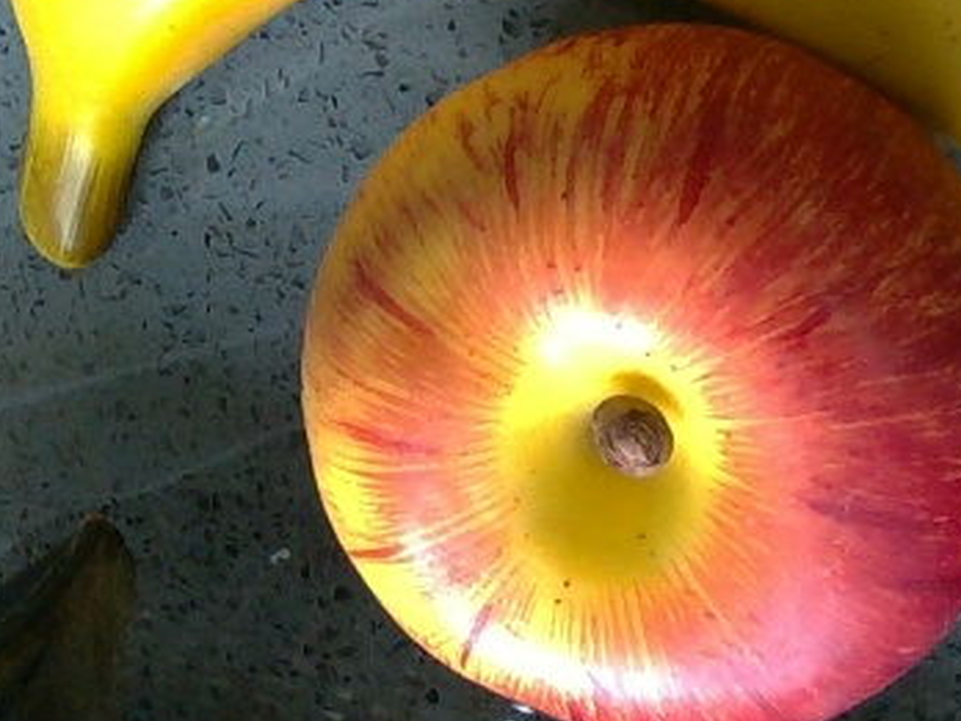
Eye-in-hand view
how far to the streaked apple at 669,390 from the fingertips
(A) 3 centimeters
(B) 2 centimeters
(B)

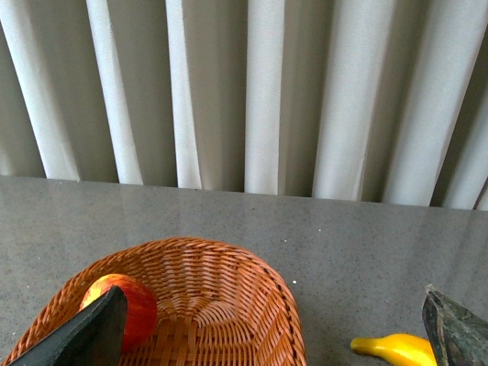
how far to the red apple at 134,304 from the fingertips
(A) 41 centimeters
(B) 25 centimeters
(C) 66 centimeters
(B)

